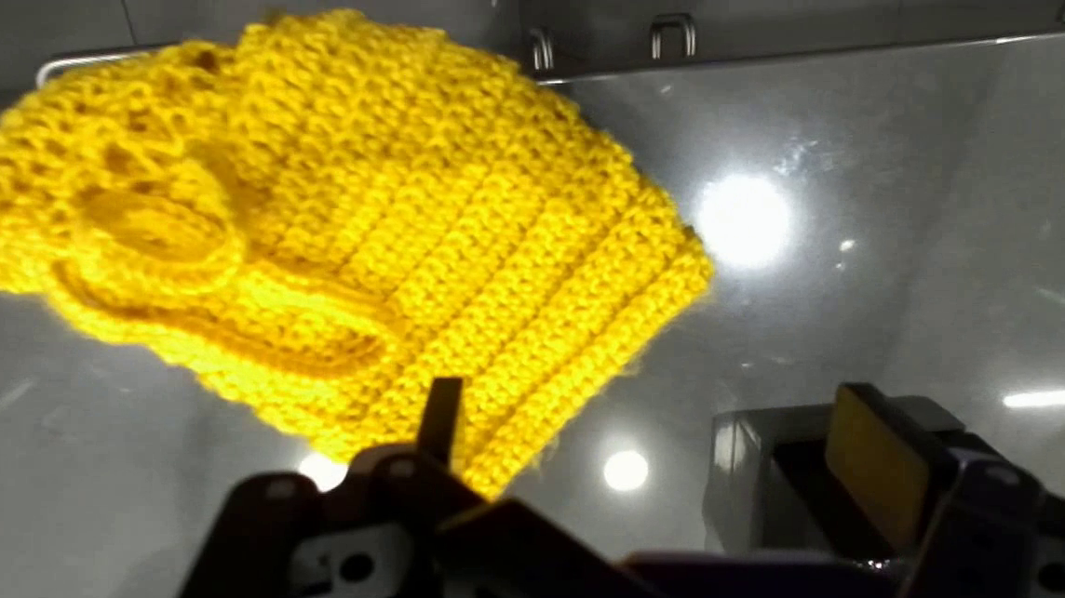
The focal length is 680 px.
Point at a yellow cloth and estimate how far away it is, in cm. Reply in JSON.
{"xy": [413, 186], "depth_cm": 23.0}
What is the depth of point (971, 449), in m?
0.302
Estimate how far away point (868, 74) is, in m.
0.251
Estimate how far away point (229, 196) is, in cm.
21.5
